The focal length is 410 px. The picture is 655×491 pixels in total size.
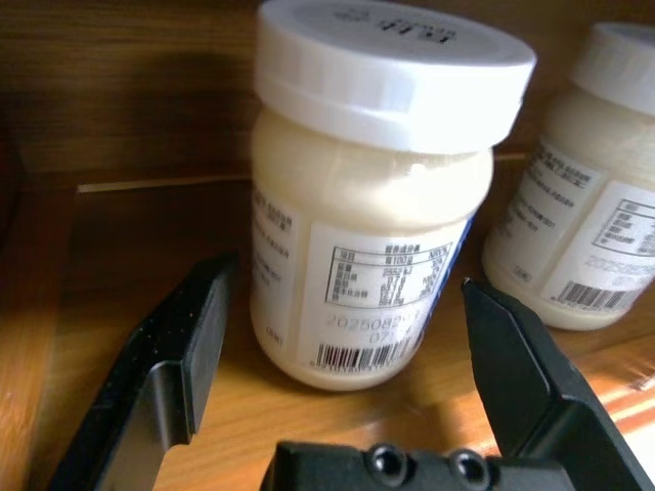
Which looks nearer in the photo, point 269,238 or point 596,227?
point 269,238

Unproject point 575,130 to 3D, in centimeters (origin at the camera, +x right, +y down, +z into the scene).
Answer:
(7.6, -3.6, 12.2)

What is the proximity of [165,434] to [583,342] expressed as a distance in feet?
0.467

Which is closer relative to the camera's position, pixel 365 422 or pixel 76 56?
pixel 365 422

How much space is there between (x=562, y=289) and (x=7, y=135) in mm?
219

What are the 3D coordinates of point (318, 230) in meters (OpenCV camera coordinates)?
(-0.002, -0.003, 0.084)

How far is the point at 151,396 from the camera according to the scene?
6.8 cm

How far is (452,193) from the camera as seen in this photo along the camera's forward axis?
3.24 inches

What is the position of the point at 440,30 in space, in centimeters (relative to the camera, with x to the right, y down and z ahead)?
(2.5, -4.8, 8.9)

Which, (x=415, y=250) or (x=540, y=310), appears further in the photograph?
(x=540, y=310)

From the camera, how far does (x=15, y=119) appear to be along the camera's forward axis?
15.9 cm

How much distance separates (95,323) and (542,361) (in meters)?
0.129

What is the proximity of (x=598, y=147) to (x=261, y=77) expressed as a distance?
3.94 inches

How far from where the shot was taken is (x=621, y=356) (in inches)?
5.59

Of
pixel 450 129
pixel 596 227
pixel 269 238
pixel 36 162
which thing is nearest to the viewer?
pixel 450 129

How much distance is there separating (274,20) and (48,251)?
133 mm

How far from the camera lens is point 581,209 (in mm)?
126

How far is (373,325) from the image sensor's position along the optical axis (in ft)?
0.327

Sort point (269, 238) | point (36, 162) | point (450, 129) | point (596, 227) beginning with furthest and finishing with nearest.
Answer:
point (36, 162)
point (596, 227)
point (269, 238)
point (450, 129)

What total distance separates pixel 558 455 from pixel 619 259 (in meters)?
0.080

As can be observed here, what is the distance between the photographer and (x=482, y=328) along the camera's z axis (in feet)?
0.326

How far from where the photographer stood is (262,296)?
0.108 m

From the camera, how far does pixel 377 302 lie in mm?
95
